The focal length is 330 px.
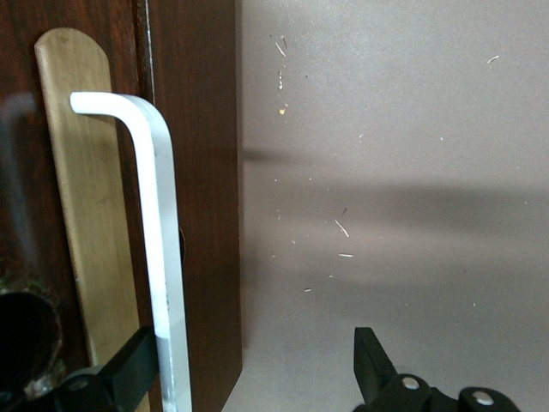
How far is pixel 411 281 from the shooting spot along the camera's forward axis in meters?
0.261

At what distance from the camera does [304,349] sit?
0.999ft

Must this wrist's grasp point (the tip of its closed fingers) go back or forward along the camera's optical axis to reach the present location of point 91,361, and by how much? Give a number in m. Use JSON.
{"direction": "back", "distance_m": 0.029}

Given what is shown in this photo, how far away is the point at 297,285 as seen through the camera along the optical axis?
0.950 feet

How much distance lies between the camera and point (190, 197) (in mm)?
201

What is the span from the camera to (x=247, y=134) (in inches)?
10.48

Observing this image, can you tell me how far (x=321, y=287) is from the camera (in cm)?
28.4

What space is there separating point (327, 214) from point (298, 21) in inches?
5.61

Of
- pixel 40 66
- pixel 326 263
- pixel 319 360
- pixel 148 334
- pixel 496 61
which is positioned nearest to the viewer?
pixel 40 66

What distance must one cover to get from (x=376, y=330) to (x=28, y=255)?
0.254 m

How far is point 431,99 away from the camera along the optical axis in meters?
0.225

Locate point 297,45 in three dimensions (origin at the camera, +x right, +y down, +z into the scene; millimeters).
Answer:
(14, -118, 239)

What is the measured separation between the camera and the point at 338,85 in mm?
239

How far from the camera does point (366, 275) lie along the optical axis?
0.885 ft

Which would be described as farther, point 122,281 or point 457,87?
point 457,87

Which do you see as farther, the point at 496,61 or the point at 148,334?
the point at 496,61

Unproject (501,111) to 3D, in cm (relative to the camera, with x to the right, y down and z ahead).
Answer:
(14.6, -6.4, 21.5)

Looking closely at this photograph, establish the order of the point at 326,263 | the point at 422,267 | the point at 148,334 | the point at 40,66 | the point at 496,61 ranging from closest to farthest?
the point at 40,66, the point at 148,334, the point at 496,61, the point at 422,267, the point at 326,263

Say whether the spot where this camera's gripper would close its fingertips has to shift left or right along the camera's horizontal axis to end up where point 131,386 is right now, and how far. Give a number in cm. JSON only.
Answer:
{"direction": "left", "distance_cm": 4.5}

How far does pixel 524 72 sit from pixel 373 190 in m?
0.117

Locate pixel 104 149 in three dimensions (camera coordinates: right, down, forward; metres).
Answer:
(-0.069, -0.024, 0.131)

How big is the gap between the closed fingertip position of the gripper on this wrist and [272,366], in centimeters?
18.0

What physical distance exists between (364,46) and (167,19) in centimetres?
13.2

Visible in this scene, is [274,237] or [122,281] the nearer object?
[122,281]

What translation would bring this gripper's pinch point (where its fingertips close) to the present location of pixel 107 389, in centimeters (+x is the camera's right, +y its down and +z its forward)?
(-4.8, -0.1, -5.2)

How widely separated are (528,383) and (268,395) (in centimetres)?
22.3

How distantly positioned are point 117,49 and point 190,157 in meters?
0.072
